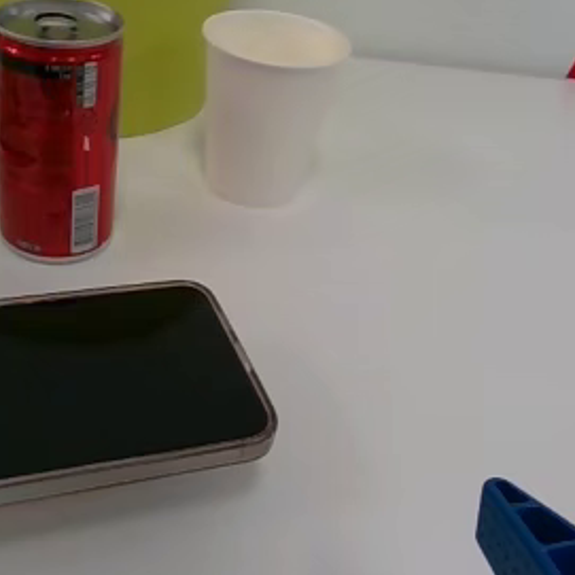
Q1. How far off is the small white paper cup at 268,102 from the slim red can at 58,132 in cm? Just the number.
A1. 10.8

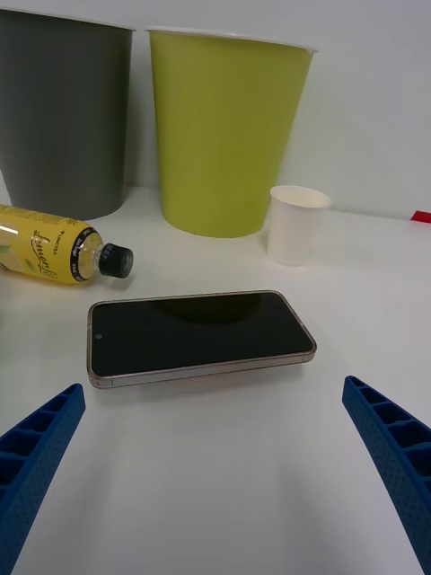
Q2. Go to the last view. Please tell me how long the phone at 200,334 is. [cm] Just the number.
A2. 16.1

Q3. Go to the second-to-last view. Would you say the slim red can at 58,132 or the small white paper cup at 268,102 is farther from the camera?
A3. small white paper cup

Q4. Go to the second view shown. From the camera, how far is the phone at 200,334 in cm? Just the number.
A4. 25.8

